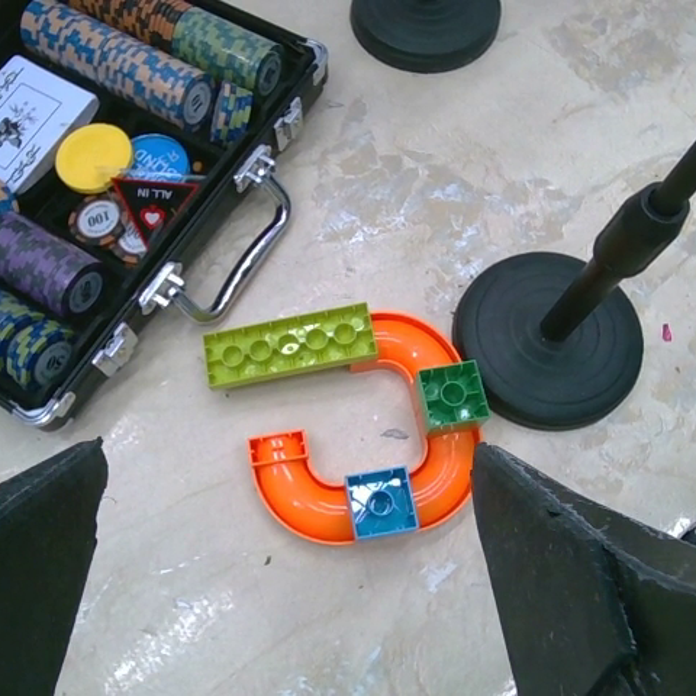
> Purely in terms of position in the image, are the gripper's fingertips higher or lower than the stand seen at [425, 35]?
The gripper's fingertips are lower in the image.
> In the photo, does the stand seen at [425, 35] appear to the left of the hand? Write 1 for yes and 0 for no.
0
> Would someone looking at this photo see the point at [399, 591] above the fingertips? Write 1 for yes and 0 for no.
0.
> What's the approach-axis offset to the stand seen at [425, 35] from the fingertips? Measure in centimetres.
38.0 centimeters more.
